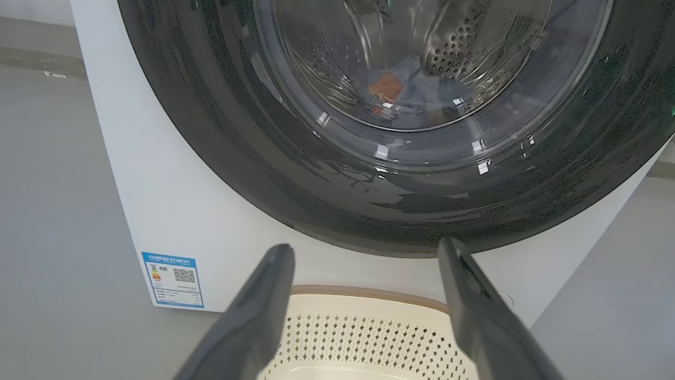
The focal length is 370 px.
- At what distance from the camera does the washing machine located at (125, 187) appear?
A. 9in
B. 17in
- B
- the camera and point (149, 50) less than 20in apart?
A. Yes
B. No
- A
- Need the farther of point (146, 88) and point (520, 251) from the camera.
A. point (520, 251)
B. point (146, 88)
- A
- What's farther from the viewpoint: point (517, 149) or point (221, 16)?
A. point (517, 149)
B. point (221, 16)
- A
